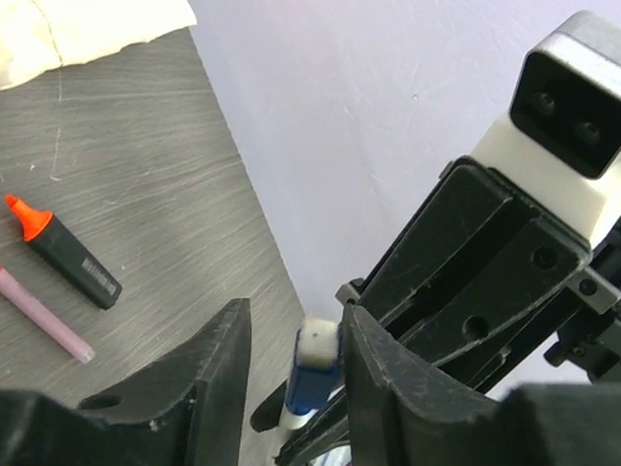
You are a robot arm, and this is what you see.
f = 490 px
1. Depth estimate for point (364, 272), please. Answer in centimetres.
66.3
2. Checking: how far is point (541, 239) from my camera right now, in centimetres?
16.7
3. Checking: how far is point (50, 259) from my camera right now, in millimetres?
313
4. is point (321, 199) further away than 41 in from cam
no
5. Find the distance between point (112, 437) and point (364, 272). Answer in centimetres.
62.6
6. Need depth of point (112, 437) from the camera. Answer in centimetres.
4.4
